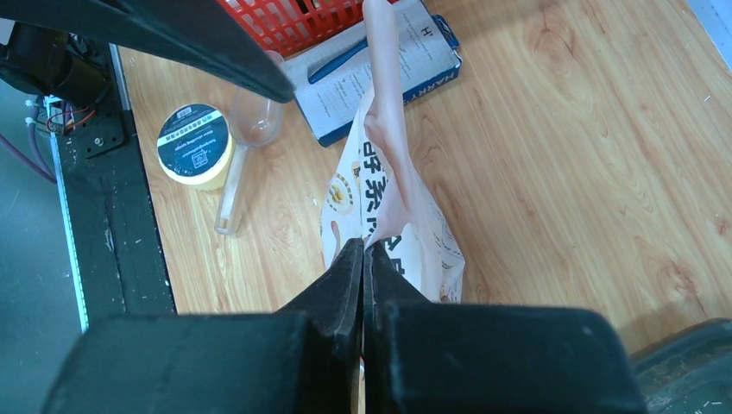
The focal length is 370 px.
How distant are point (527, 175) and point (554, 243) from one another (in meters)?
0.082

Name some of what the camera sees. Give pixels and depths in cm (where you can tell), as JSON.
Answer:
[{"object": "litter bag", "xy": [380, 190]}, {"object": "razor pack", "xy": [423, 52], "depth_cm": 43.3}]

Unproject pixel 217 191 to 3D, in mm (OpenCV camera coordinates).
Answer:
(-188, -18, 483)

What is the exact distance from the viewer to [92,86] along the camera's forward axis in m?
0.503

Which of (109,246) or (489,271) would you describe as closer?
(489,271)

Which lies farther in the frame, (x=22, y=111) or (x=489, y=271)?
(x=22, y=111)

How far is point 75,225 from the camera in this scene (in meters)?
0.501

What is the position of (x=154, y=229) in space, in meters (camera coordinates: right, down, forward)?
(-0.274, 0.033, 0.486)

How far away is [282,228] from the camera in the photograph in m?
0.460

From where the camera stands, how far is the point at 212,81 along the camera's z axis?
51.3cm

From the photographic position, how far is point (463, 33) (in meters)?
0.466

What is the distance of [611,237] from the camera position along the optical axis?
399 mm

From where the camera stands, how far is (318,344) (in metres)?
0.042

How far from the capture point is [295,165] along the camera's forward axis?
0.471m

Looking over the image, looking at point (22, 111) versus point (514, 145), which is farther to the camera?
point (22, 111)

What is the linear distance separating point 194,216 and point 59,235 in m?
0.201

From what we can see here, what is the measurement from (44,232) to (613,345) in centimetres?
66.6

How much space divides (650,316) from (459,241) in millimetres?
206
